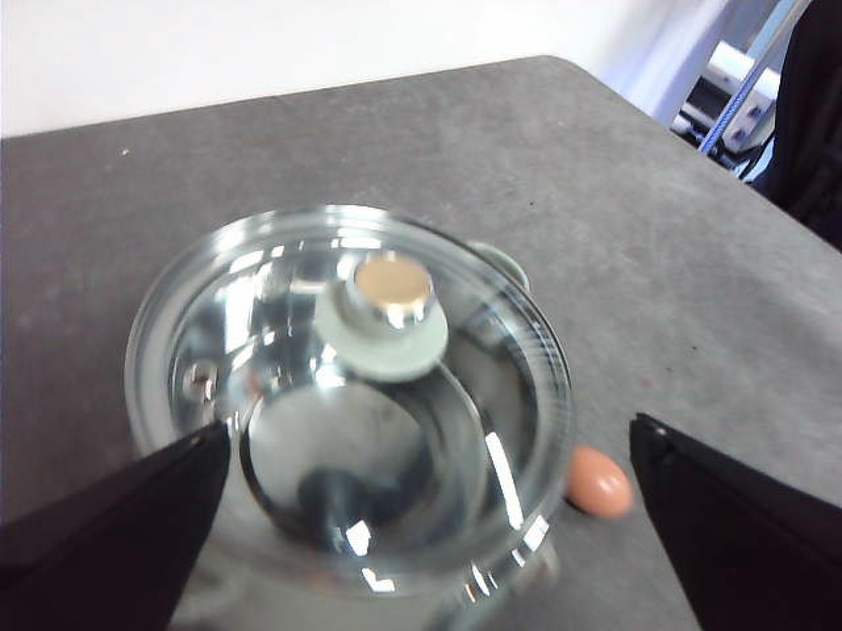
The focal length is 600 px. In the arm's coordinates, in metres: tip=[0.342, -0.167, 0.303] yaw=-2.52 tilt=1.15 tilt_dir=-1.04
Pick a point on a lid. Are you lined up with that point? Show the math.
Lid: at (422, 450)
Going straight down, the gripper lands: below the picture
Gap right in the picture ≈ 0.046 m
Gap up in the picture ≈ 0.161 m
Picture right, in the arm's axes = (cos(yaw), sin(yaw)) = (cos(-2.52), sin(-2.52)) = (-0.813, -0.582)
Picture up, in the arm's axes = (-sin(yaw), cos(yaw)) = (0.582, -0.813)
Move = gap right × picture right + gap up × picture up = 0.046 × (-0.813, -0.582) + 0.161 × (0.582, -0.813) = (0.056, -0.158) m
New position = tip + move = (0.342, -0.167) + (0.056, -0.158) = (0.398, -0.325) m
Length of the move = √(0.056² + (-0.158)²) = 0.168 m
Lined up (within 0.02 m)? 0.168 ≥ 0.02, so no
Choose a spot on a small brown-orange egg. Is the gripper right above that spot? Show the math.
Small brown-orange egg: at (597, 483)
Going straight down, the gripper lands: below the picture
Gap right in the picture ≈ 0.175 m
Gap up in the picture ≈ 0.146 m
Picture right, in the arm's axes = (cos(yaw), sin(yaw)) = (cos(-2.52), sin(-2.52)) = (-0.813, -0.582)
Picture up, in the arm's axes = (-sin(yaw), cos(yaw)) = (0.582, -0.813)
Move = gap right × picture right + gap up × picture up = 0.175 × (-0.813, -0.582) + 0.146 × (0.582, -0.813) = (-0.057, -0.221) m
New position = tip + move = (0.342, -0.167) + (-0.057, -0.221) = (0.285, -0.388) m
Length of the move = √((-0.057)² + (-0.221)²) = 0.228 m
Lined up (within 0.02 m)? 0.228 ≥ 0.02, so no
